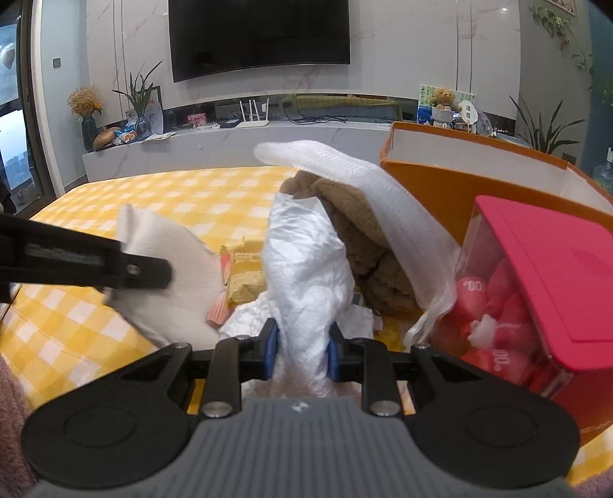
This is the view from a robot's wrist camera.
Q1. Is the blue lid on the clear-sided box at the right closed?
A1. The lid on that box is pink, not blue, and it looks closed.

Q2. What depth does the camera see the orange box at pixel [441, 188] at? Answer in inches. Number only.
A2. 7.6

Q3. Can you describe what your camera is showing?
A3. My black gripper is in front of a pile of crumpled white material, a brown cloth and packets on a yellow checked cloth, with boxes to the right and a wall-mounted TV behind.

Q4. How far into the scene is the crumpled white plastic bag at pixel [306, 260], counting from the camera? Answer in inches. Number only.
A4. 4.6

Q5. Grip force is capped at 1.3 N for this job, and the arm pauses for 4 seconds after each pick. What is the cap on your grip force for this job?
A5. 1.3 N

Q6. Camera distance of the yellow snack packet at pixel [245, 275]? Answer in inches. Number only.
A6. 8.3

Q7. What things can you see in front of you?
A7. Crumpled white material, brown cloth, yellow packet, pink-lidded box, orange box, TV, plants

